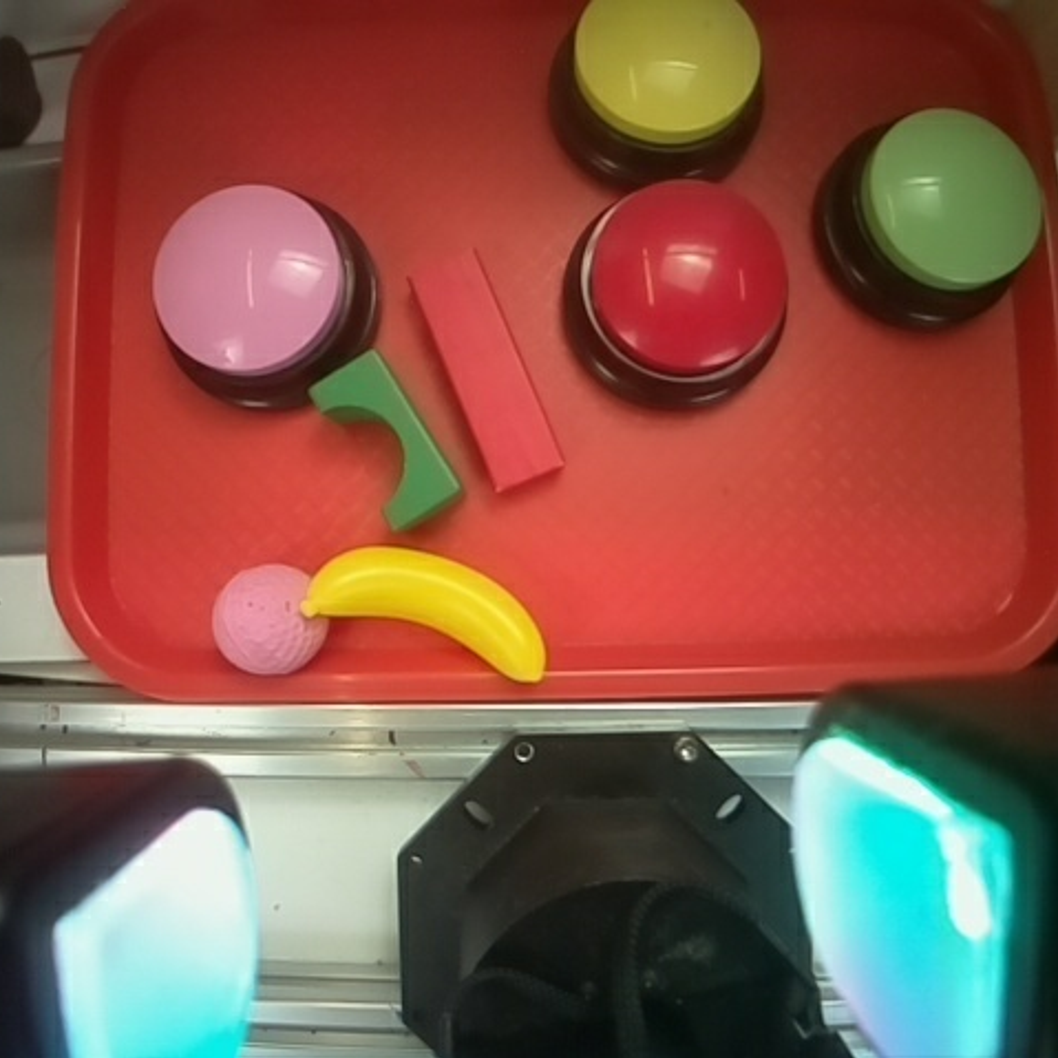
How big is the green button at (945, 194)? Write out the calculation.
Real size ≈ 7.1 cm
Edges: (885, 134), (1016, 265)
Size in pixels = √((1016 − 885)² + (265 − 134)²) = 185 px
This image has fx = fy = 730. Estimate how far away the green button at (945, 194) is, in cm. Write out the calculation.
Depth = focal length × real size ÷ size in pixels = 730 × 7.1 ÷ 185 = 28.0 cm
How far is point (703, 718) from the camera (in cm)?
28.2
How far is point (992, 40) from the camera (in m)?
0.30
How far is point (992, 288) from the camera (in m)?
0.27
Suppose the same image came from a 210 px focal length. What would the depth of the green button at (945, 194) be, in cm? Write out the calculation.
Depth = focal length × real size ÷ size in pixels = 210 × 7.1 ÷ 185 = 8.1 cm
